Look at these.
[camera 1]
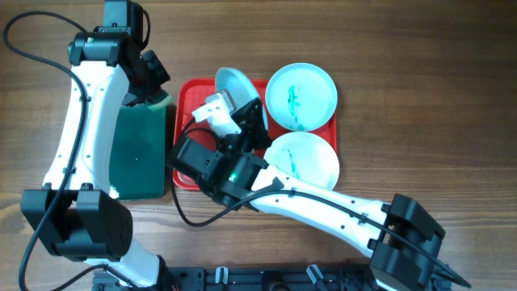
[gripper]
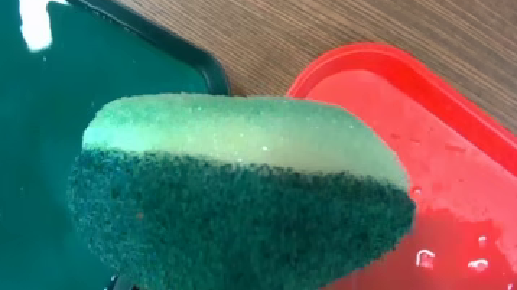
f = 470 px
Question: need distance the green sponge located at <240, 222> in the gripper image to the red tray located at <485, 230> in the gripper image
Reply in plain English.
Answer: About 278 mm, straight-line.

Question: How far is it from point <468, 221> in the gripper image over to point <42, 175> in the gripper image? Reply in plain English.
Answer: Around 257 mm.

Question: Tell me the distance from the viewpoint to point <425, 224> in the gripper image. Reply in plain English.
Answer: 295 mm from the camera.

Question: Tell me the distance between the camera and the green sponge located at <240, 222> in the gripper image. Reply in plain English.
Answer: Looks like 69 mm.

